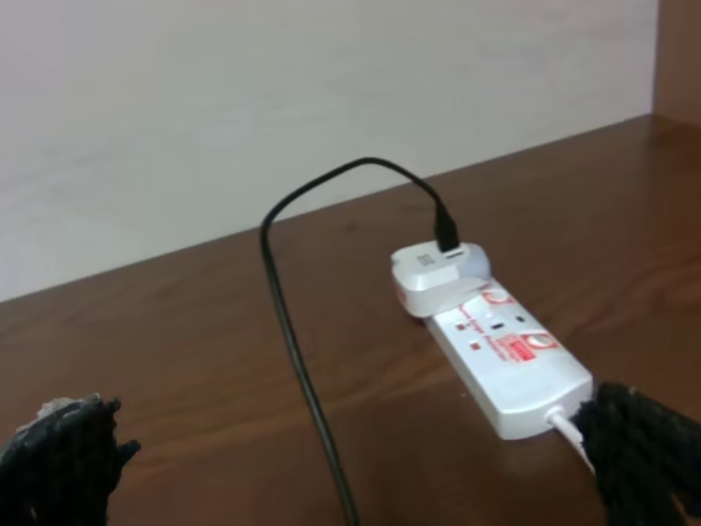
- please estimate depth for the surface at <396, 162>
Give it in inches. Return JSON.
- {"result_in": 24.9}
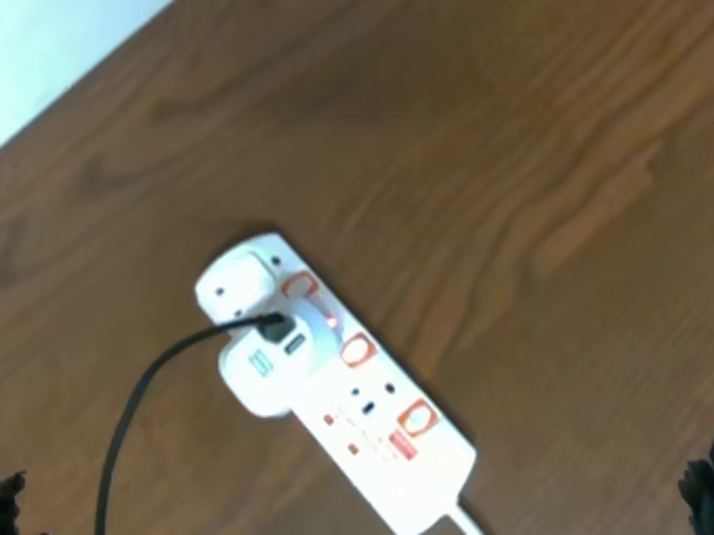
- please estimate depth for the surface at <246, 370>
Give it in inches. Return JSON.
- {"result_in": 15.3}
